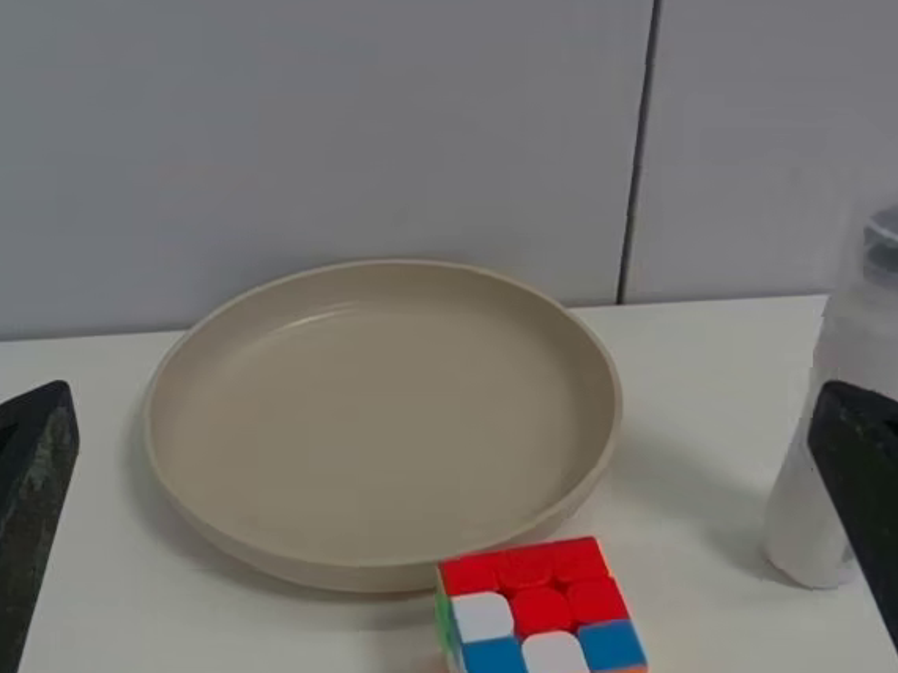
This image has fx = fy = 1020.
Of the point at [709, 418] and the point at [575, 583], the point at [575, 583] is higher.
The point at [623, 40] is 14.2 cm above the table.
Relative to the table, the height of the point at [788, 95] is 11.0 cm.
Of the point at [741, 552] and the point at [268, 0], the point at [741, 552] is lower.
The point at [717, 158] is 8.0 cm above the table.
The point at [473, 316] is 1.6 cm above the table.
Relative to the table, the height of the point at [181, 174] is 9.0 cm.
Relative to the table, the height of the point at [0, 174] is 9.7 cm.
